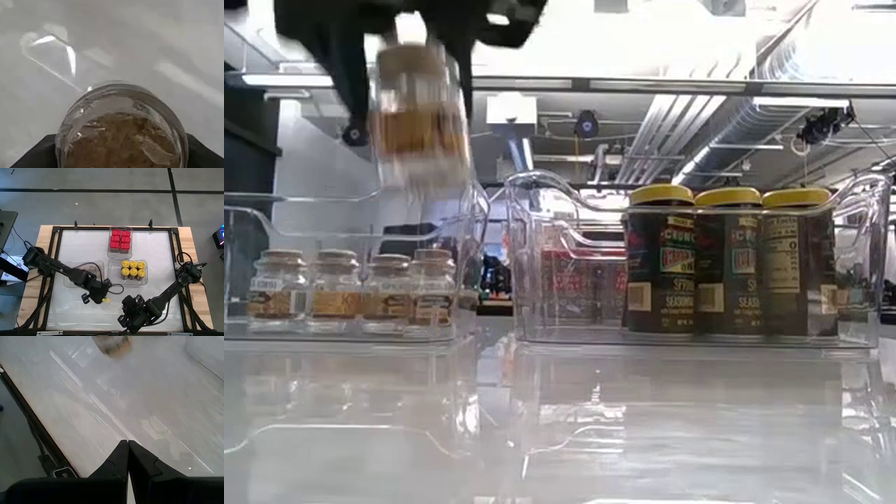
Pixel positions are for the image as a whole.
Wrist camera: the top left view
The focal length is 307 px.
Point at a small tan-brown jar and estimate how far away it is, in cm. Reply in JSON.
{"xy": [122, 150], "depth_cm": 8.5}
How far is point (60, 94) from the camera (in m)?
0.218
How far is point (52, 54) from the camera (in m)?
0.220
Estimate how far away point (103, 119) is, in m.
0.086
